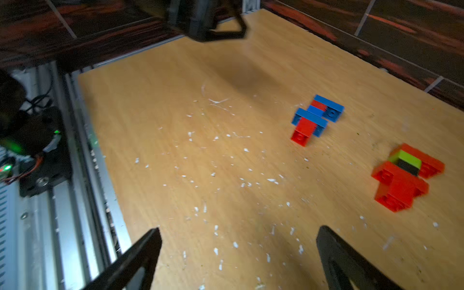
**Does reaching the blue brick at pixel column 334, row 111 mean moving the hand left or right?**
right

